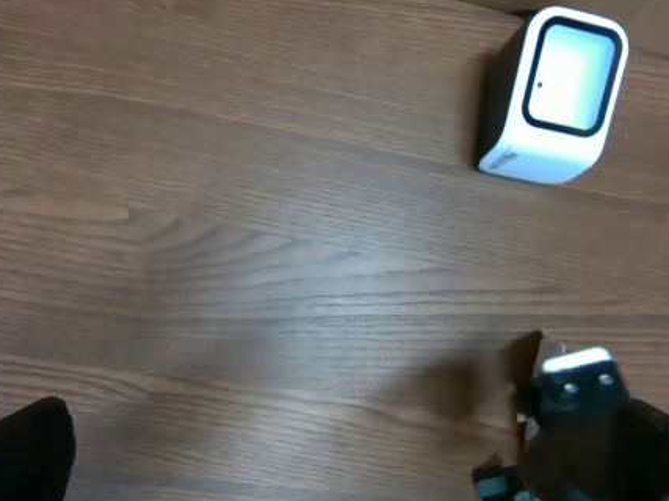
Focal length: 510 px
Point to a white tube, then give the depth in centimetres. This photo doesn't show any white tube.
